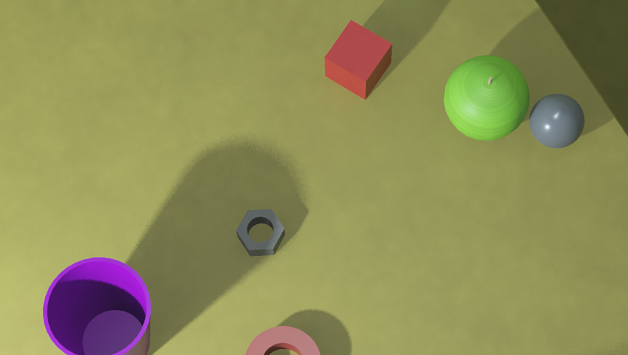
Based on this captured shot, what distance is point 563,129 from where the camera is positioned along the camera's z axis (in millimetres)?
1327

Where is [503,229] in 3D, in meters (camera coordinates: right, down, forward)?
(0.147, 0.040, 1.341)

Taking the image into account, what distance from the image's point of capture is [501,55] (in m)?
1.389

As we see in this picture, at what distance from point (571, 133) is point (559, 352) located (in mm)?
168

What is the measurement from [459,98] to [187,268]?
24.6 cm

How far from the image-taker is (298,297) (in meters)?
1.326

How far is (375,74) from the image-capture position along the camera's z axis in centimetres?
135.8

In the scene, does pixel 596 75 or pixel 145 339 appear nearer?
pixel 145 339

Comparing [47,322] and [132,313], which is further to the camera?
[132,313]

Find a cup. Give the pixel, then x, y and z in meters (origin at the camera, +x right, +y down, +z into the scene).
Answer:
(98, 309), at (-0.163, 0.100, 1.314)

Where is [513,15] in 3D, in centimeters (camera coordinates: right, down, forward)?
(16.1, -13.1, 140.0)

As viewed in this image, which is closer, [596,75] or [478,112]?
[478,112]

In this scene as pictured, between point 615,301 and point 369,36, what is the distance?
0.279 m

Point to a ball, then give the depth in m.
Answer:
(557, 120), 1.325 m

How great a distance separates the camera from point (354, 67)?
134.7 centimetres

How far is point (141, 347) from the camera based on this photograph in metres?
1.253

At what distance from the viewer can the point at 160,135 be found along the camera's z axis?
54.04 inches

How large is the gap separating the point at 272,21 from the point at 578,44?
0.796 m

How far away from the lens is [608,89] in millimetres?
2094
